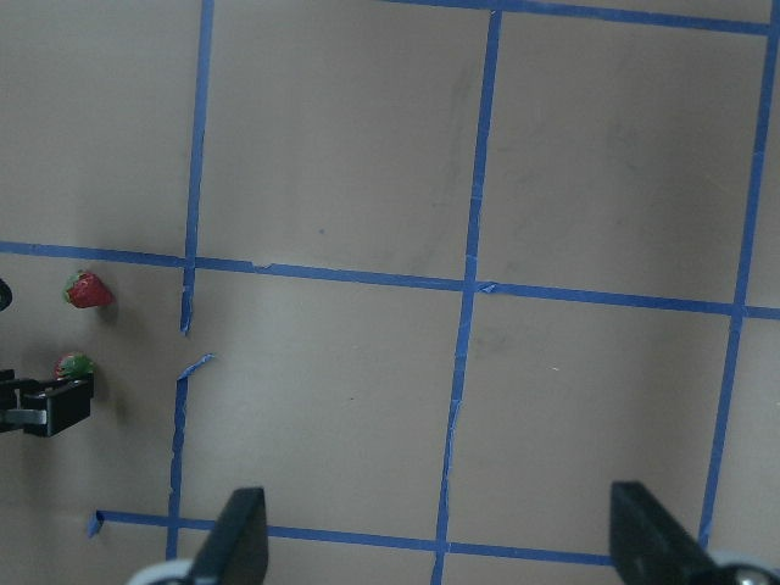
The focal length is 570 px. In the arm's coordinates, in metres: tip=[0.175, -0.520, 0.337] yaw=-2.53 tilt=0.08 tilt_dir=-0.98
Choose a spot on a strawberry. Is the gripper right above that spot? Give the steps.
Strawberry: at (85, 291)
Going straight down, the gripper lands at: (409, 352)
Offset right in the image: about -0.267 m
Offset up in the image: about 0.059 m
Image right, in the arm's axes = (cos(yaw), sin(yaw)) = (cos(-2.53), sin(-2.53)) = (-0.819, -0.574)
Image up, in the arm's axes = (-sin(yaw), cos(yaw)) = (0.574, -0.819)
Move = offset right * image right + offset up * image up = -0.267 * (-0.819, -0.574) + 0.059 * (0.574, -0.819) = (0.253, 0.105) m
Target = tip + move = (0.175, -0.520) + (0.253, 0.105) = (0.428, -0.415) m
Length of the move = sqrt(0.253^2 + 0.105^2) = 0.274 m
Lined up (within 0.02 m)? 0.274 >= 0.02, so no
